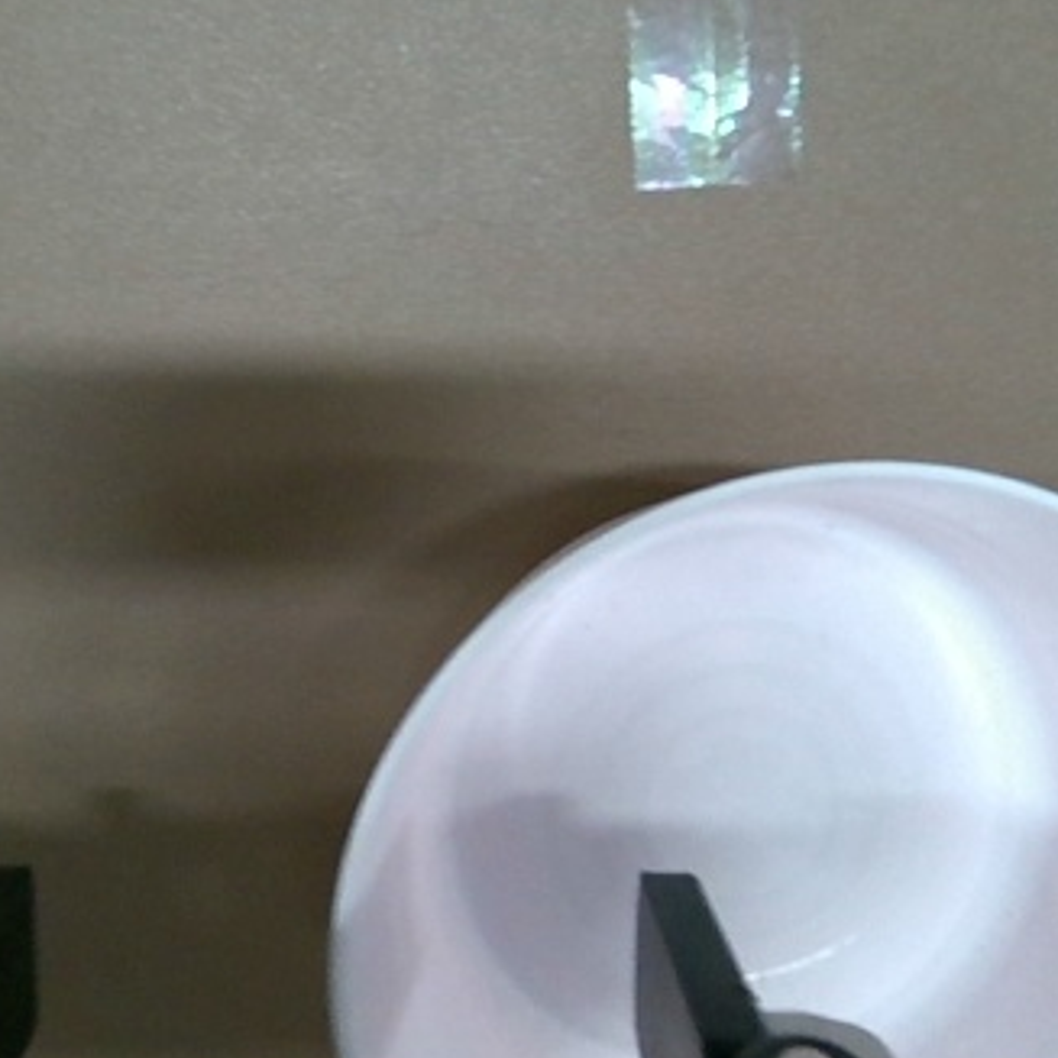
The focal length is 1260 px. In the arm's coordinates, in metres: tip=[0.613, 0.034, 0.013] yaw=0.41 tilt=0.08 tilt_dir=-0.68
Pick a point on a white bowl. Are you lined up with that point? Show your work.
White bowl: at (981, 781)
Where the gripper would land: (335, 915)
Offset right in the image ≈ 0.095 m
Offset up in the image ≈ 0.006 m
Image right, in the arm's axes = (cos(yaw), sin(yaw)) = (cos(0.41), sin(0.41)) = (0.917, 0.399)
Image up, in the arm's axes = (-sin(yaw), cos(yaw)) = (-0.399, 0.917)
Move = offset right × image right + offset up × image up = 0.095 × (0.917, 0.399) + 0.006 × (-0.399, 0.917) = (0.085, 0.043) m
Goal = tip + move = (0.613, 0.034) + (0.085, 0.043) = (0.698, 0.077) m
Distance to move = √(0.085² + 0.043²) = 0.095 m
Lined up (within 0.02 m)? 0.095 ≥ 0.02, so no
